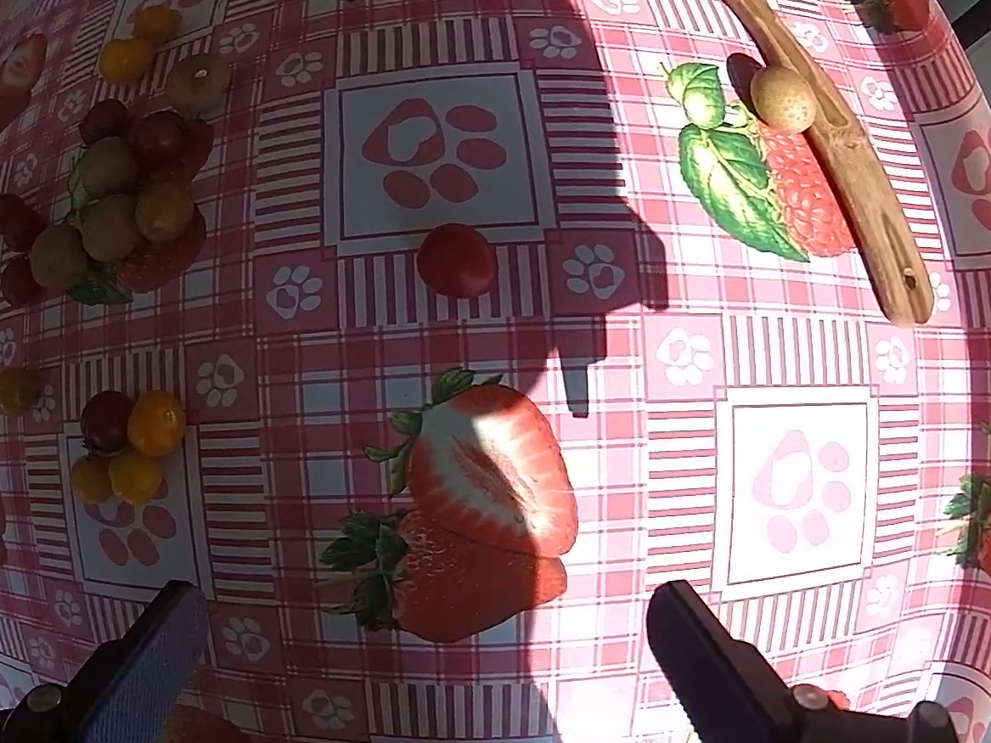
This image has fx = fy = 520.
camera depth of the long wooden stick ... 5.2 in
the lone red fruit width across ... 1.0 in
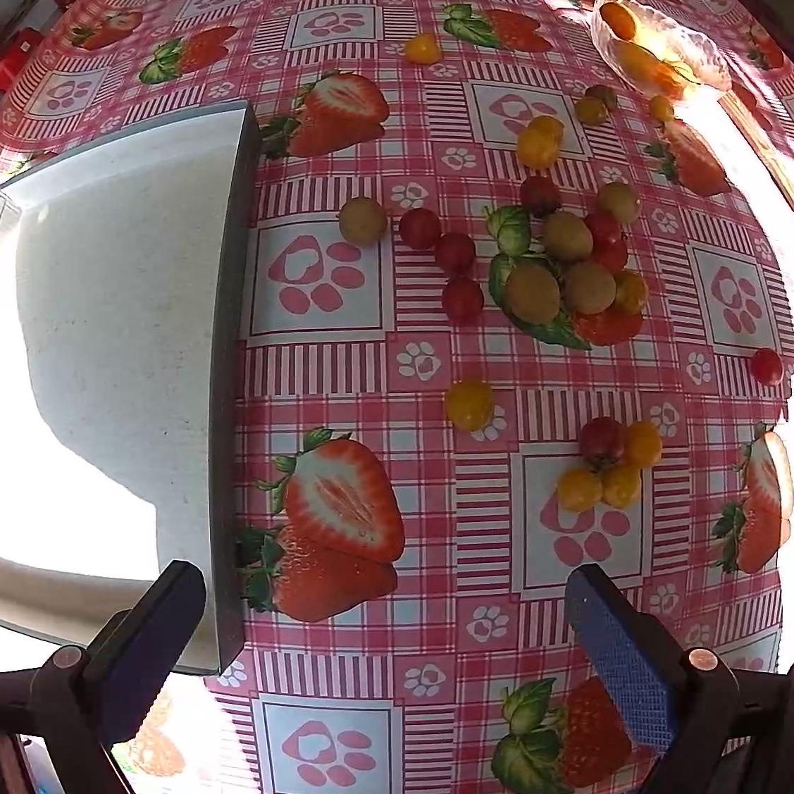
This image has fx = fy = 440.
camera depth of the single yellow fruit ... 7.1 in
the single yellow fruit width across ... 0.9 in
